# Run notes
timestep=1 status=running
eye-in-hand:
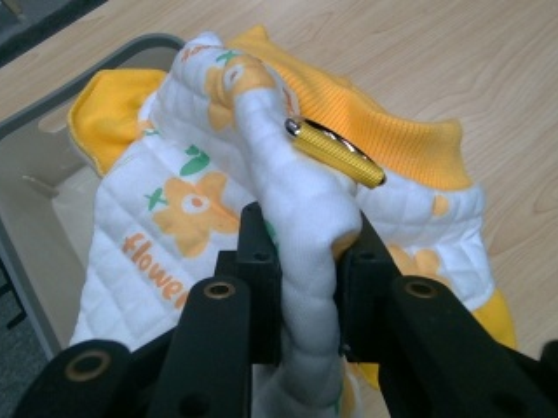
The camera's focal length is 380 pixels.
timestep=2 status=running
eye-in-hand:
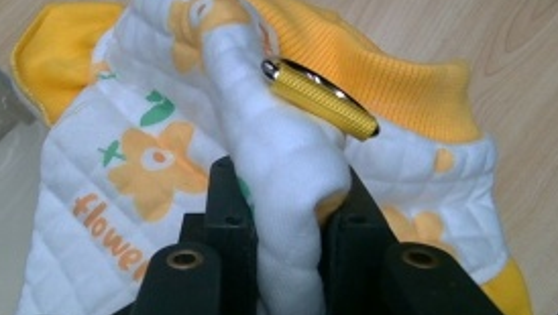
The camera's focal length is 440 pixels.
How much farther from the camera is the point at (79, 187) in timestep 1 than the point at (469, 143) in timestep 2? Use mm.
233 mm
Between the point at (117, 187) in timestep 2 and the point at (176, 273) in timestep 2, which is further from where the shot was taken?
the point at (117, 187) in timestep 2
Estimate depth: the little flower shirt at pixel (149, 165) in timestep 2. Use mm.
110 mm
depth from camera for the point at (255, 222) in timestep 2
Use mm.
80 mm
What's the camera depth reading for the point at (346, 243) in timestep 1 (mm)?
79 mm
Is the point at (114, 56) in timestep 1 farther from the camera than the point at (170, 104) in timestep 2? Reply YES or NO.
YES
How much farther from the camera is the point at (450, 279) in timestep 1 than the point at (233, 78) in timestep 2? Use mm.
35 mm
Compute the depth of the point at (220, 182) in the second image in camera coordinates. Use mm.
91 mm
